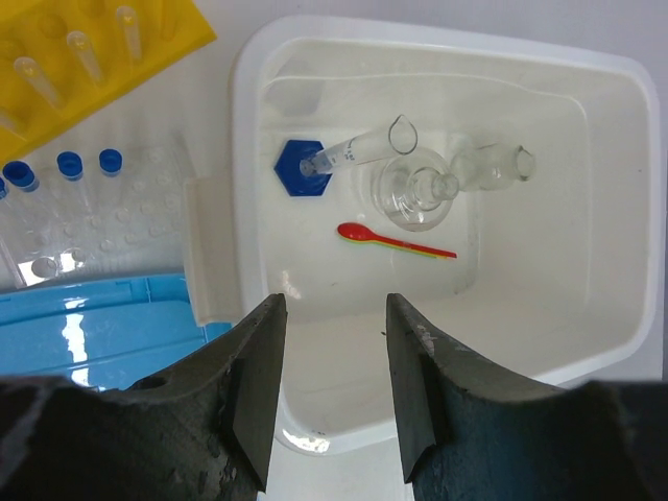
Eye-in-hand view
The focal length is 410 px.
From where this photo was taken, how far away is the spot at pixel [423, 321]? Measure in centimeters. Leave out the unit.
11.3
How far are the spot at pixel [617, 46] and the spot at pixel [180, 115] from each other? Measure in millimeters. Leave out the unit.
583
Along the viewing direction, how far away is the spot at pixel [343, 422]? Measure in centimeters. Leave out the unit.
23.4
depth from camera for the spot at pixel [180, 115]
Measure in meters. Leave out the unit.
0.341
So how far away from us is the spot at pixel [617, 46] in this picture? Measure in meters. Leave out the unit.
0.554
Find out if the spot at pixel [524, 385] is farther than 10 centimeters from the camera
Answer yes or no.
No
